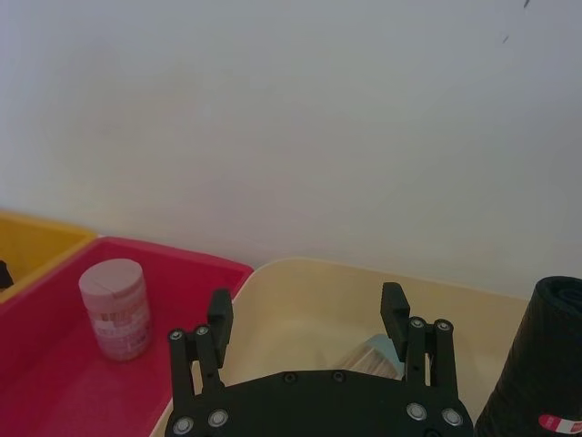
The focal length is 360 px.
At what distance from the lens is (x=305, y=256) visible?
44.0 centimetres

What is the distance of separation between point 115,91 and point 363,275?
0.344 meters

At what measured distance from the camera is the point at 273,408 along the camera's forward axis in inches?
4.06

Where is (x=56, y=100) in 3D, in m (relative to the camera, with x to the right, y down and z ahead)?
(-0.289, -0.145, 0.434)

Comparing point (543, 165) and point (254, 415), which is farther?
point (543, 165)

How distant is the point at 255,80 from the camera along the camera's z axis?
361 mm

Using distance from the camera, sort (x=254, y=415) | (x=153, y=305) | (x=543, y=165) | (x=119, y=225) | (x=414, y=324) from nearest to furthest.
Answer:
1. (x=254, y=415)
2. (x=414, y=324)
3. (x=543, y=165)
4. (x=153, y=305)
5. (x=119, y=225)

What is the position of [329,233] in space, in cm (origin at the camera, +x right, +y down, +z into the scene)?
(4.3, 1.7, 41.8)

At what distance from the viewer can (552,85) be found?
295 mm

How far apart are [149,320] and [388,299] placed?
0.255 m

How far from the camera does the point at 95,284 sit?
0.970 feet

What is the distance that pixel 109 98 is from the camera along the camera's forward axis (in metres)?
0.414

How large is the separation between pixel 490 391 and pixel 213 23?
43.3cm

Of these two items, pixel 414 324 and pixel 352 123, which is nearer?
pixel 414 324

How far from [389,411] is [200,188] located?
0.377m

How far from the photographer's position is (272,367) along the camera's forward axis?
0.332m

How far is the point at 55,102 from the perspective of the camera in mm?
435
